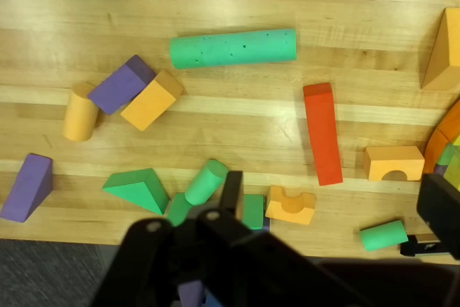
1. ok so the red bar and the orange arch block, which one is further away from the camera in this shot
the orange arch block
